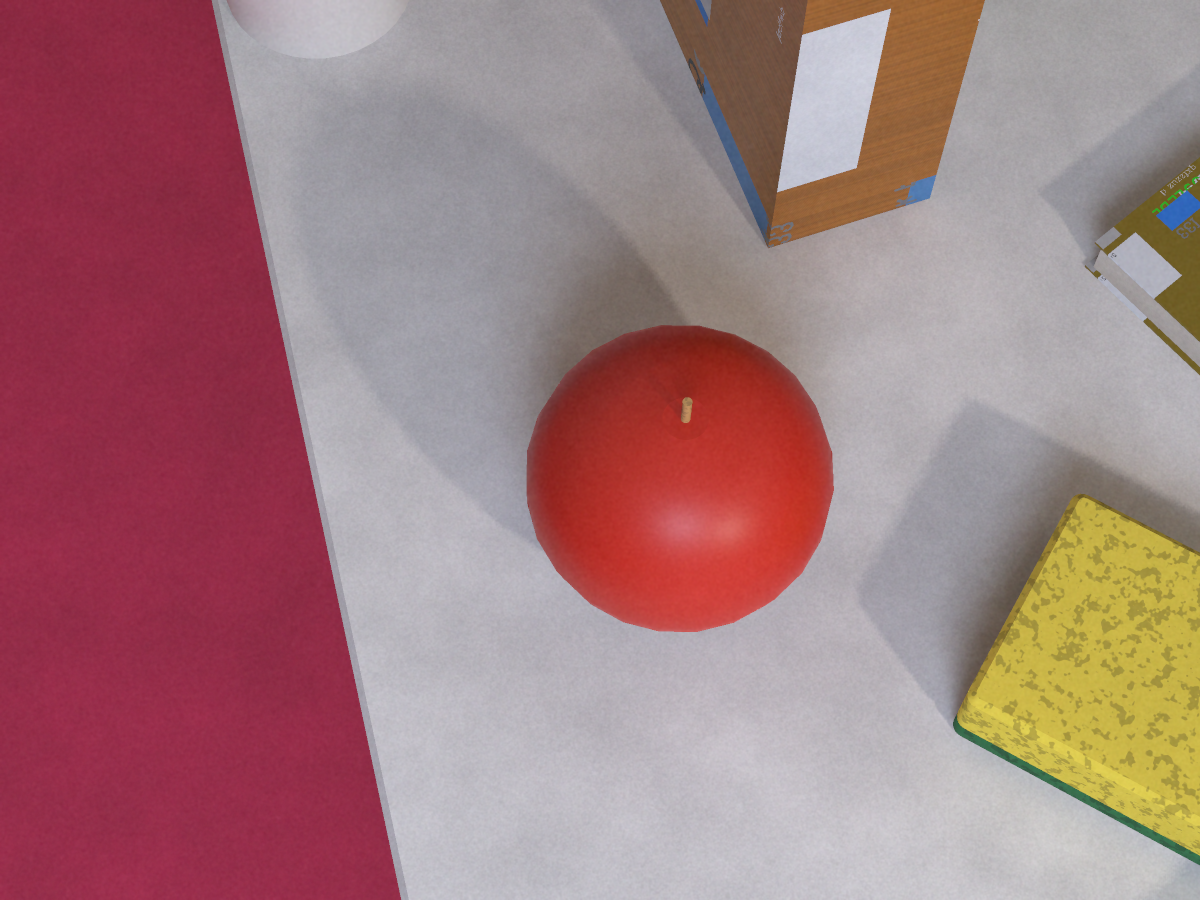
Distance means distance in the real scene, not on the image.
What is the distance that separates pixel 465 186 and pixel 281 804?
0.615m

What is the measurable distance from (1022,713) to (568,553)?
0.127m

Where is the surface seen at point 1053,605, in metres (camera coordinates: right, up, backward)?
(0.122, -0.042, -0.635)

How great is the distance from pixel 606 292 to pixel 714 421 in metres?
0.112

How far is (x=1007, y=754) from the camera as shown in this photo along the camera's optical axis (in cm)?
64.2

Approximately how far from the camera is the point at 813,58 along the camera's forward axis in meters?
0.619

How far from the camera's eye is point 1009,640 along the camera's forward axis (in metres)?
0.630

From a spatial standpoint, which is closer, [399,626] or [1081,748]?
[1081,748]

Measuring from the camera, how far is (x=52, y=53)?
56.98 inches

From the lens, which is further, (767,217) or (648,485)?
(767,217)

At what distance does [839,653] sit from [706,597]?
0.065 metres

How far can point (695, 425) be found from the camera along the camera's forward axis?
60.2 cm

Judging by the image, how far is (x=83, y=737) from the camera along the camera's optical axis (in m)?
1.270

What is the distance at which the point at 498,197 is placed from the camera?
717 millimetres

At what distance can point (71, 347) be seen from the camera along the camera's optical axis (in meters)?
1.366

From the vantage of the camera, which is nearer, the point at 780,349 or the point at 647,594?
the point at 647,594

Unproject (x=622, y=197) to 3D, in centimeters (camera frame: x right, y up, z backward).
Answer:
(0.7, 7.7, -71.8)

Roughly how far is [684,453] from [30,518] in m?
0.799

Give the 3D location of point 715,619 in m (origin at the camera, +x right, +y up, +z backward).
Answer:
(0.031, -0.045, -0.623)

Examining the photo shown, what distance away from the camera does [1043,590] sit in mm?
636

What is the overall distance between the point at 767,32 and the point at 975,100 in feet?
0.393
